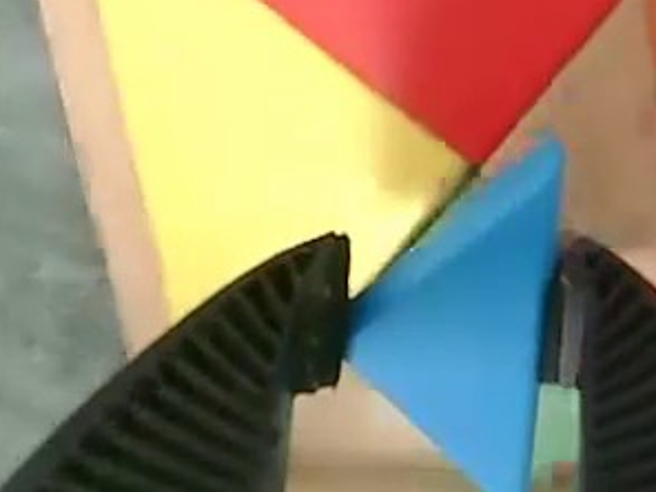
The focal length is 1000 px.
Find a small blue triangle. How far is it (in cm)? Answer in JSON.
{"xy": [451, 329], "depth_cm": 11.9}
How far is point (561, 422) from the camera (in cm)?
14.6
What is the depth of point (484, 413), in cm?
12.1
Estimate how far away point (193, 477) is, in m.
0.088
